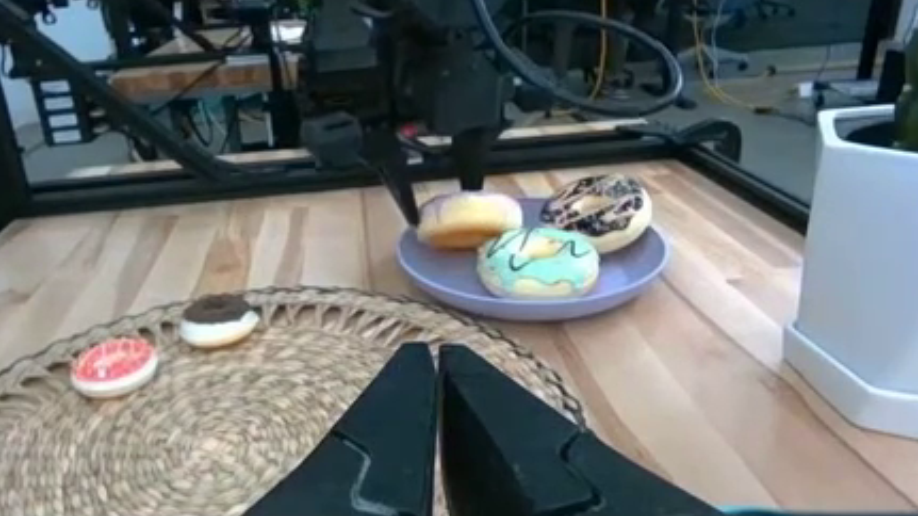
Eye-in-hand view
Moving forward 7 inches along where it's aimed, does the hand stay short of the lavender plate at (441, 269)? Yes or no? yes
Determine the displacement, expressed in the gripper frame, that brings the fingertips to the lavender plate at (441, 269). 1.3 inches to the right / 5.0 inches down / 15.3 inches forward
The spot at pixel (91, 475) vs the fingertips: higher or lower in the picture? lower
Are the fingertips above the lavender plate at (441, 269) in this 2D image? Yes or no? no
